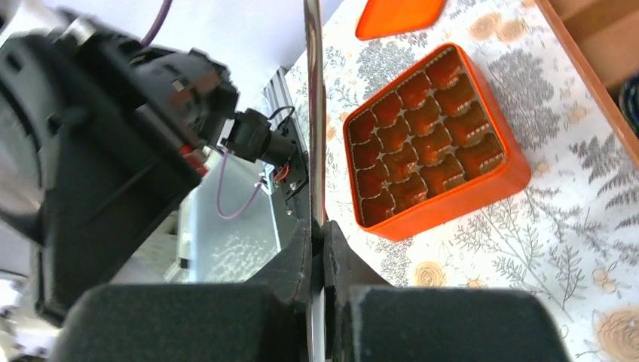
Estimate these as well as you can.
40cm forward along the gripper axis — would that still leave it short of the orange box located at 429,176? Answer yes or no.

No

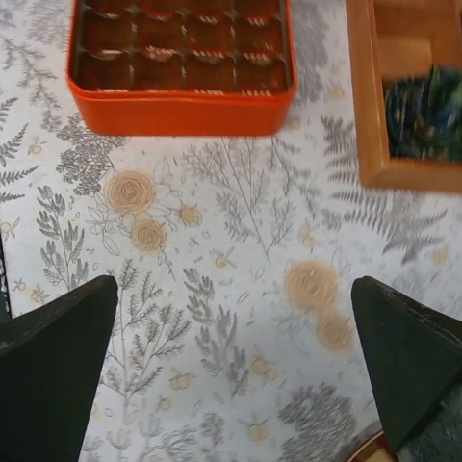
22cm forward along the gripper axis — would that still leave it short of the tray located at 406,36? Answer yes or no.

Yes

